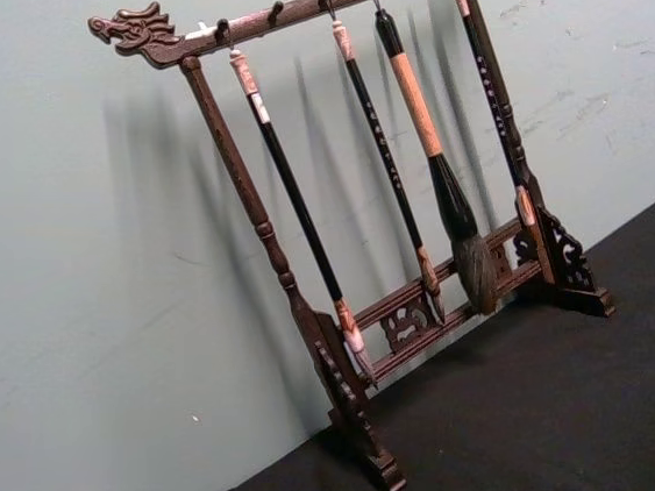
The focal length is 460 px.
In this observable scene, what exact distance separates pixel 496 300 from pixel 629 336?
0.144 m

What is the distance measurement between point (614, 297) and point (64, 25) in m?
0.641

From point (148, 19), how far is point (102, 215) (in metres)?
0.195

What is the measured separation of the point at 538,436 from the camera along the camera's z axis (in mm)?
408

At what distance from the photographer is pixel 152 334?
18.19 inches

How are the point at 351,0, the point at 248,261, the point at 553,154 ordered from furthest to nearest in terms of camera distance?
the point at 553,154 → the point at 248,261 → the point at 351,0

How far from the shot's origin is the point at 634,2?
62.1 centimetres

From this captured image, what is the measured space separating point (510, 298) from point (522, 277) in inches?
3.01

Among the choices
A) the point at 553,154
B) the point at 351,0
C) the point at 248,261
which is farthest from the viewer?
the point at 553,154

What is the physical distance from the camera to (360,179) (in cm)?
51.5

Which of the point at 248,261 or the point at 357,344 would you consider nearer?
the point at 357,344

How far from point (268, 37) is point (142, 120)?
0.506ft

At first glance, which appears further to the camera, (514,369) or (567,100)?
(567,100)

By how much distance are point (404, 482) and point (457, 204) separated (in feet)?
0.831

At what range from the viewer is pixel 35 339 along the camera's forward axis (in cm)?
43.1

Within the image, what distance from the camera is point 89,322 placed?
0.444 meters

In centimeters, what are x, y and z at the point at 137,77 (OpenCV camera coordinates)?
(-18.7, -16.6, 44.5)

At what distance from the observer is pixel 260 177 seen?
476 mm

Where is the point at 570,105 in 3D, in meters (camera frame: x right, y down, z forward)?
(0.323, -0.186, 0.602)

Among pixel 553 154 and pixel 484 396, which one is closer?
pixel 484 396

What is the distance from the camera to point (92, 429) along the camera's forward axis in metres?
0.449

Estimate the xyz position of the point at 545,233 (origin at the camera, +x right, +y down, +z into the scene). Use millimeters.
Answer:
(239, -14, 502)

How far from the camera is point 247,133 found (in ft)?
1.545
